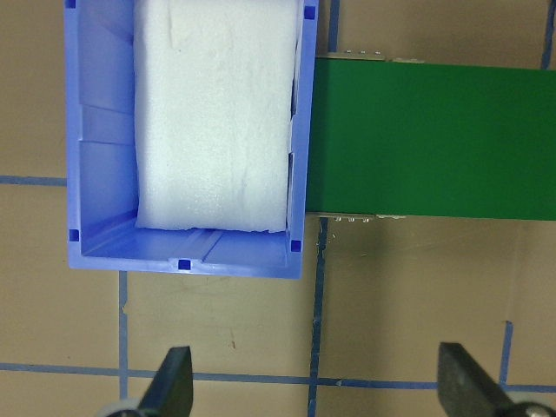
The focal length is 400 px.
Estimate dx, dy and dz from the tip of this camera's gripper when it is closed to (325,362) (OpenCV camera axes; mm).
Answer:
(44, 134, 347)

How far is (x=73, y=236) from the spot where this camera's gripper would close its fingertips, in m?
0.26

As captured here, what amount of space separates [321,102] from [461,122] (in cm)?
14.0

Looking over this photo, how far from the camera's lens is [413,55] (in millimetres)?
456

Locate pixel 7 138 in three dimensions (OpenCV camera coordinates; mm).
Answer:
(-319, -84, 469)

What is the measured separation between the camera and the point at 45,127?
1.532 ft

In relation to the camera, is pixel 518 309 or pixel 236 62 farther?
pixel 518 309

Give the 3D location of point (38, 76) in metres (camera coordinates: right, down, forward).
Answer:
(-0.276, -0.153, 0.459)

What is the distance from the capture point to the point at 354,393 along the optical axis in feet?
1.68

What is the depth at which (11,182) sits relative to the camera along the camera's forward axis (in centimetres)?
47.6

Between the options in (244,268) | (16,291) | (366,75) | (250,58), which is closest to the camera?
(244,268)

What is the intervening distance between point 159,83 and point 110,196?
0.13 meters

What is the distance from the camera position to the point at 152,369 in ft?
1.67

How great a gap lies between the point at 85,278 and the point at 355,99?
37.9 centimetres

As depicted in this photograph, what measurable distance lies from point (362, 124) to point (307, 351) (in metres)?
0.29

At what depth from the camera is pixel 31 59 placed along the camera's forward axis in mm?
456

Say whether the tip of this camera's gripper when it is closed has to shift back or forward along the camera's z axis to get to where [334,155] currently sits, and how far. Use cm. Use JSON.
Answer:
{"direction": "forward", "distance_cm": 23.9}

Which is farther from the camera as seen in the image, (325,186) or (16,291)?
(16,291)

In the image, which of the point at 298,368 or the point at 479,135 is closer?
the point at 479,135

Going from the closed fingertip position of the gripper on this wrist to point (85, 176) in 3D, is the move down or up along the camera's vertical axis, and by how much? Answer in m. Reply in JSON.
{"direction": "up", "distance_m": 0.086}

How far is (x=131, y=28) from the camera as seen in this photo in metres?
0.42

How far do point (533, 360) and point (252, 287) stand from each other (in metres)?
0.37

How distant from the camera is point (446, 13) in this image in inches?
17.72

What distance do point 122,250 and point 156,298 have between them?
14.2 centimetres

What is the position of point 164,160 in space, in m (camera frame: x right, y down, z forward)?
(-0.126, -0.054, 0.438)

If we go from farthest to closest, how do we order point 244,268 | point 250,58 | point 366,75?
point 250,58 > point 366,75 > point 244,268

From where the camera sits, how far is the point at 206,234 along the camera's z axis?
1.448 ft
